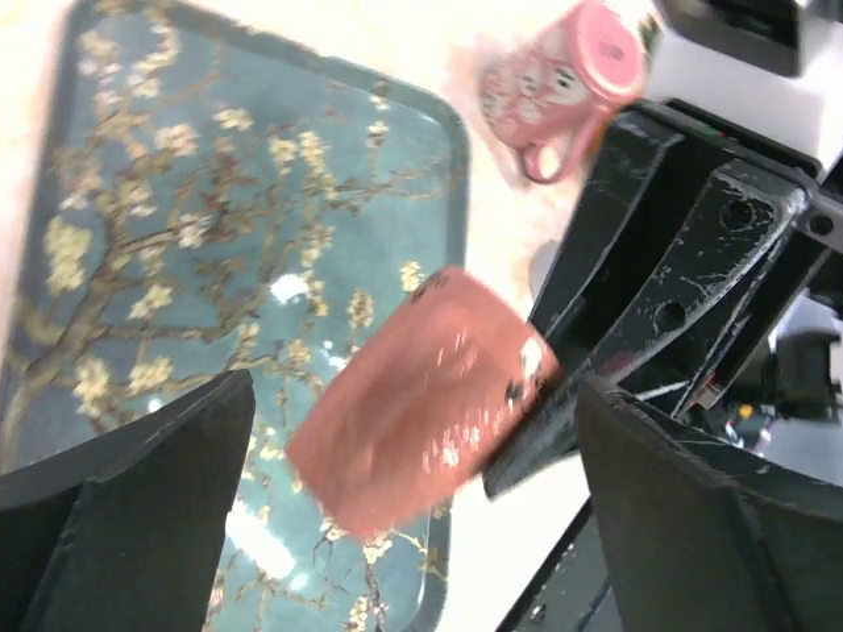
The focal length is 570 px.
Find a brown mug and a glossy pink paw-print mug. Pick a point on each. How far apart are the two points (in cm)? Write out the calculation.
Brown mug: at (432, 394), depth ≈ 17.9 cm
Glossy pink paw-print mug: at (568, 79), depth ≈ 44.9 cm
Gap across the image ≈ 24.3 cm
Depth gap = 44.9 - 17.9 = 27.0 cm
Distance = √(gap across the image² + depth gap²) = √(24.3² + 27.0²) = 36.3 cm
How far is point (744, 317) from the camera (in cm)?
18.0
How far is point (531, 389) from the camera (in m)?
0.18
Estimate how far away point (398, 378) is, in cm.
18.3
